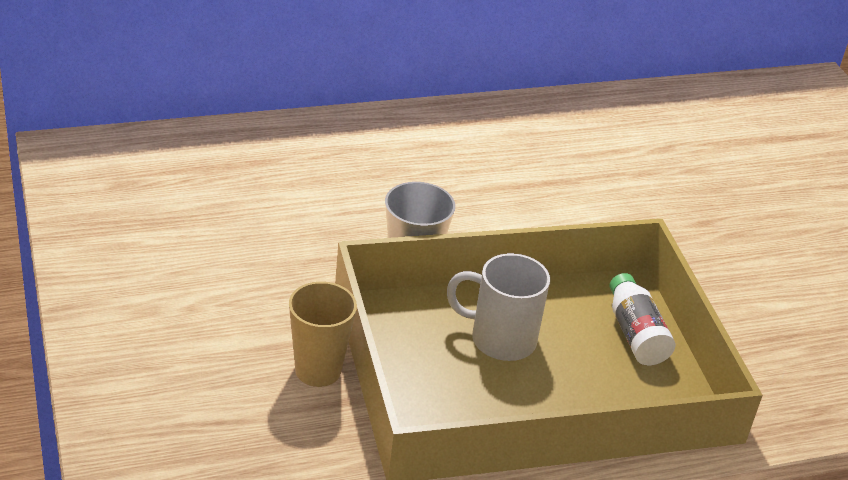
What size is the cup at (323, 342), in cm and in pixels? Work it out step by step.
True span ≈ 11.5 cm
Endpoints: (323, 281), (323, 386)
Span in the image = 386 − 281 = 105 px
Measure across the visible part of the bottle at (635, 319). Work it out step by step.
True span ≈ 4.7 cm
Endpoints: (621, 327), (657, 309)
Span in the image = √((657 − 621)² + (327 − 309)²) = 40 px
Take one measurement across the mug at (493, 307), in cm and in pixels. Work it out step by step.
True span ≈ 11.4 cm
Endpoints: (484, 353), (504, 254)
Span in the image = √((504 − 484)² + (353 − 254)²) = 101 px
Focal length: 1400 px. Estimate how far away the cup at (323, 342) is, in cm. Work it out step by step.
Depth = focal length × true span / span in the image = 1400 × 11.5 / 105 = 153.3 cm
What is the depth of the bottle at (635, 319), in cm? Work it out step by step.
Depth = focal length × true span / span in the image = 1400 × 4.7 / 40 = 164.5 cm
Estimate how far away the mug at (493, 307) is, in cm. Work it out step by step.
Depth = focal length × true span / span in the image = 1400 × 11.4 / 101 = 158.0 cm
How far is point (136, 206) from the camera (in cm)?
173.5
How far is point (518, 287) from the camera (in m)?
1.607
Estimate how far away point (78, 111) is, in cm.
183.8
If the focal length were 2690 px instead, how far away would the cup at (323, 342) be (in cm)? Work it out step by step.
Depth = focal length × true span / span in the image = 2690 × 11.5 / 105 = 294.6 cm
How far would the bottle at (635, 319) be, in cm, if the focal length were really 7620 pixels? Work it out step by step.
Depth = focal length × true span / span in the image = 7620 × 4.7 / 40 = 895.4 cm
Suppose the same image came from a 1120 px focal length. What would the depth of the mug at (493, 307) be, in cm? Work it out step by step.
Depth = focal length × true span / span in the image = 1120 × 11.4 / 101 = 126.4 cm
